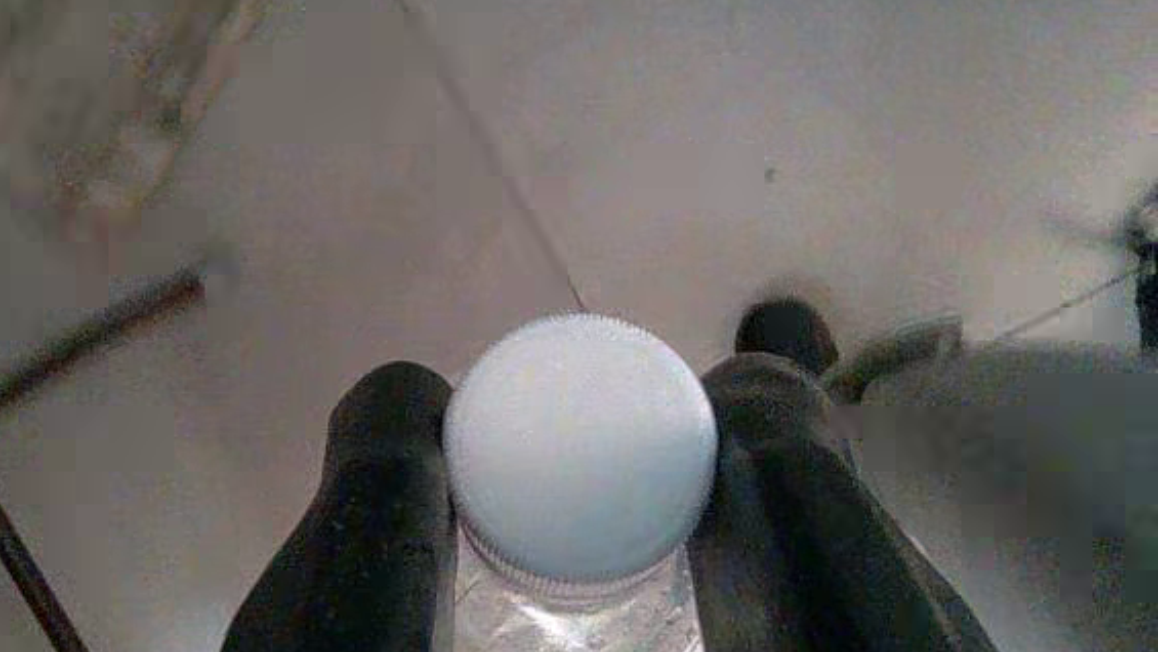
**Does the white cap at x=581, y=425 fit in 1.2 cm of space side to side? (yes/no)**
no

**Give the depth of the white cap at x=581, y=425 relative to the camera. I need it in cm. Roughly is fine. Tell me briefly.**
It's roughly 9 cm from the lens.

